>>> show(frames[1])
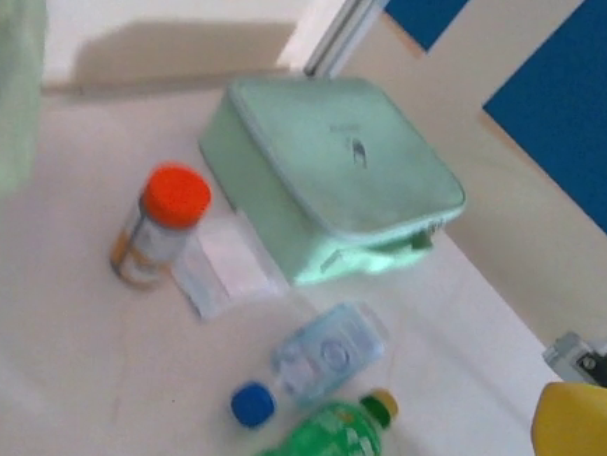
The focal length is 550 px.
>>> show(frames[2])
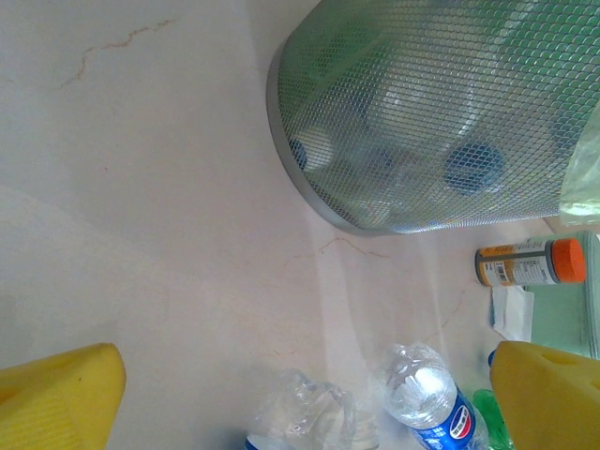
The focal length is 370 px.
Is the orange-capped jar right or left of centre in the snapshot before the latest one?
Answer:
left
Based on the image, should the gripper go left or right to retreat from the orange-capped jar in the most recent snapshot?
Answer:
left
